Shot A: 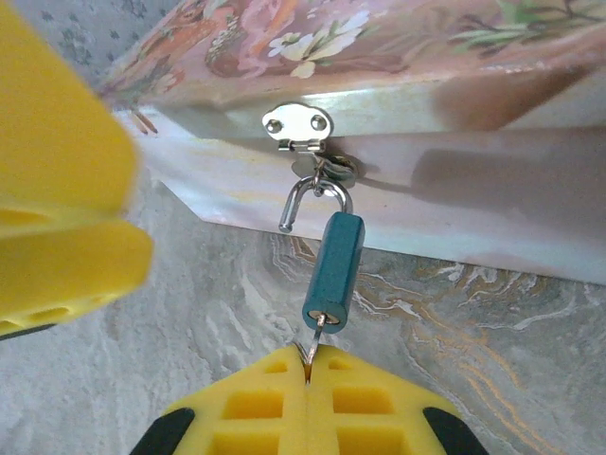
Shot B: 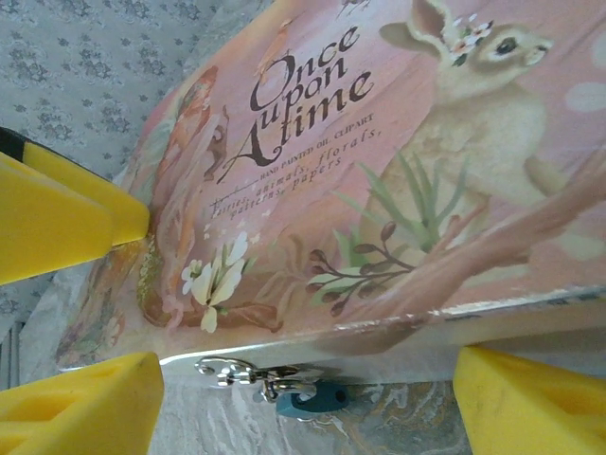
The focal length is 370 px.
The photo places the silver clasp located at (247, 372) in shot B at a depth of 113 millimeters.
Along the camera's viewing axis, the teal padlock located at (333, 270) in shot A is 87 millimeters out.
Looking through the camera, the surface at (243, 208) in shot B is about 128 millimeters away.
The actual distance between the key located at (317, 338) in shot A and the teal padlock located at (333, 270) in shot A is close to 16 millimeters.
